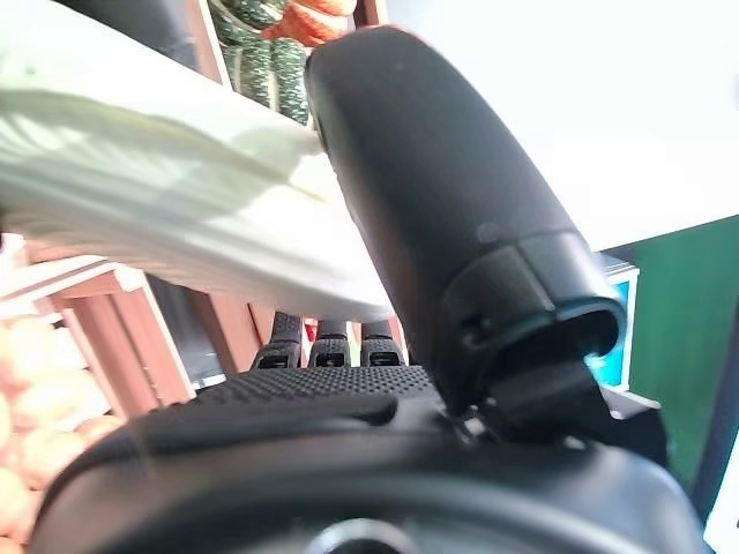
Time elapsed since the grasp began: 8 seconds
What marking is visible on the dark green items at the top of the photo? Pale speckles.
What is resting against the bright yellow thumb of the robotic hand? The thumb is black, not yellow.
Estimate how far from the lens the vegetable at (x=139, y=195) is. It's roughly 95 millimeters from the lens.
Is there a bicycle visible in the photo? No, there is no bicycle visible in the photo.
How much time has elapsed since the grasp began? Eight seconds have elapsed since the grasp began.
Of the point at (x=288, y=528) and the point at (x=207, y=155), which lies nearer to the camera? The point at (x=288, y=528) is nearer the lens.
